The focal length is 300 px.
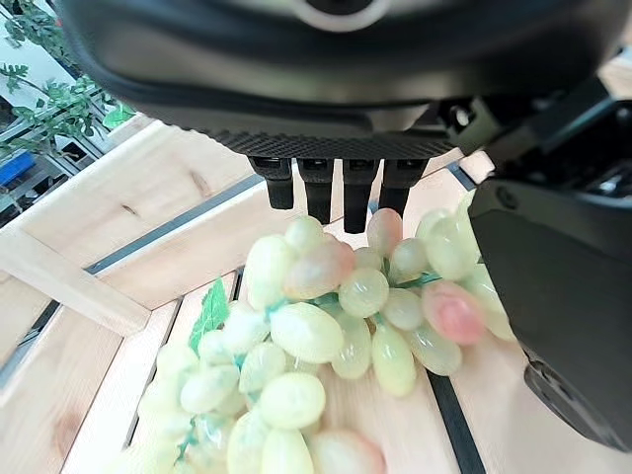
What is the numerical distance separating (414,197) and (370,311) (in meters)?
0.144

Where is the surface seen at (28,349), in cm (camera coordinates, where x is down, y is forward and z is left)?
(8.0, 23.3, 23.7)

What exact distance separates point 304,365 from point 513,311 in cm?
8.0

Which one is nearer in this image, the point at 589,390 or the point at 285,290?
the point at 589,390

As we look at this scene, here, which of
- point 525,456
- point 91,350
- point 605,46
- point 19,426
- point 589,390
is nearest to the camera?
point 605,46

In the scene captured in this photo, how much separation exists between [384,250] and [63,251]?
0.282 meters

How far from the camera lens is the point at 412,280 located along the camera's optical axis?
131mm

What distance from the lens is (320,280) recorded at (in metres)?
0.114

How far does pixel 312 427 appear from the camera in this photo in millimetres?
118

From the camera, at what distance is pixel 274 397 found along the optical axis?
4.27 inches

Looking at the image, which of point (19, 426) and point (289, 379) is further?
point (19, 426)

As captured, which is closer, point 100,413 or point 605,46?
point 605,46

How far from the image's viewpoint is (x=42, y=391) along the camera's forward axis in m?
0.227

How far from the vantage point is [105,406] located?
240 millimetres

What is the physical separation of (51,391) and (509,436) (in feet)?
1.019

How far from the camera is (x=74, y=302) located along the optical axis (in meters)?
0.268

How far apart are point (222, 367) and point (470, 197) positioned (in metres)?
0.126

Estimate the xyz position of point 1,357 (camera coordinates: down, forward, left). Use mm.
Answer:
(82, 217, 243)

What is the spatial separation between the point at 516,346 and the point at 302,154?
0.115 metres

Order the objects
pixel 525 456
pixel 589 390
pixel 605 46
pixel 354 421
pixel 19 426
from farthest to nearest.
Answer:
1. pixel 19 426
2. pixel 354 421
3. pixel 525 456
4. pixel 589 390
5. pixel 605 46

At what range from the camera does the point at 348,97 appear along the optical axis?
49 millimetres

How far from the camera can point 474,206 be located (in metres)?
0.067

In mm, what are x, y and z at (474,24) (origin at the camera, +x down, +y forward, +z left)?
(-28, 39, -18)
